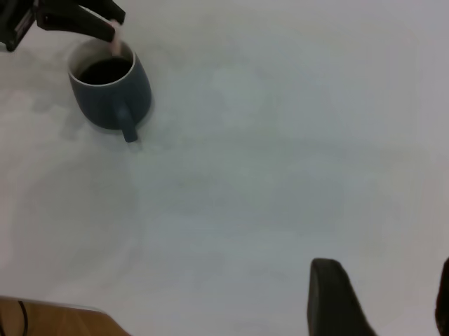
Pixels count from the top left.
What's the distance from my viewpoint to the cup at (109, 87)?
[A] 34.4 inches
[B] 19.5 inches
[B]
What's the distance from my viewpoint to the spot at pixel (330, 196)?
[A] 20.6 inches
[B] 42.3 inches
[A]
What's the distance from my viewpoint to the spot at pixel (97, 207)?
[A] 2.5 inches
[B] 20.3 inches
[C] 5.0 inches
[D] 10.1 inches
[B]
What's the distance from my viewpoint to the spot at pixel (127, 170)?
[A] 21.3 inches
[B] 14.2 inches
[A]
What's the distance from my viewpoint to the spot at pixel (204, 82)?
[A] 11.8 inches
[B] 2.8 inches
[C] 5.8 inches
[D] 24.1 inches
[D]
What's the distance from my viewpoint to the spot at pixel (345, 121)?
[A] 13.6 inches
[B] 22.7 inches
[B]
